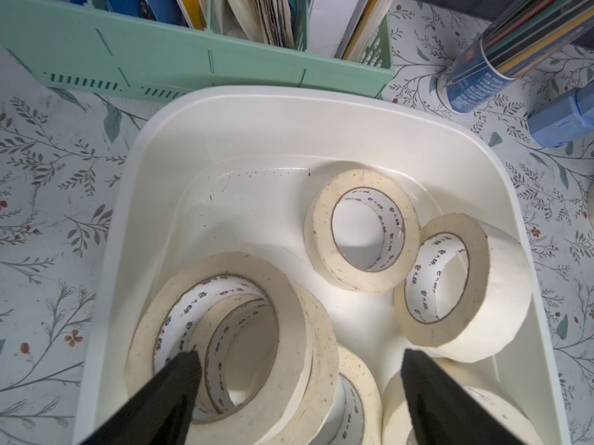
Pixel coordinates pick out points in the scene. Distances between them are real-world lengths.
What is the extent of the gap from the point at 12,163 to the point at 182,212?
5.99 inches

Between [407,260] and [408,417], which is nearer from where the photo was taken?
[408,417]

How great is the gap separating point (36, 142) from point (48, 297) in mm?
134

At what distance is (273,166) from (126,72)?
15.5 cm

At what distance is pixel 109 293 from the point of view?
0.477ft

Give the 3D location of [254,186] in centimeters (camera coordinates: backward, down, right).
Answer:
(-26.7, -3.6, -4.6)

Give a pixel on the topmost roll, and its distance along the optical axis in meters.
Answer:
(294,319), 0.157 meters

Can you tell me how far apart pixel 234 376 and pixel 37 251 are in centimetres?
20.1

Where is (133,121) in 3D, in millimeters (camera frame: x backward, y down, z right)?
(-255, -97, -167)

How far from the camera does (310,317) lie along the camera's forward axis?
19.2 centimetres

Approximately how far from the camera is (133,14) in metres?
0.21

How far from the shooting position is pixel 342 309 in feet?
0.87

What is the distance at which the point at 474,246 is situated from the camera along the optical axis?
19.5 centimetres

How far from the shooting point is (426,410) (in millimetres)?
80

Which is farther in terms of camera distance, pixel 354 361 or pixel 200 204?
pixel 200 204

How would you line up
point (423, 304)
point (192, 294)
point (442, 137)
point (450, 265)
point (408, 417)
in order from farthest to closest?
point (450, 265), point (423, 304), point (442, 137), point (408, 417), point (192, 294)

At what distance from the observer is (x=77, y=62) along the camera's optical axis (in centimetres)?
21.5

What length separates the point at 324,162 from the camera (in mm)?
283
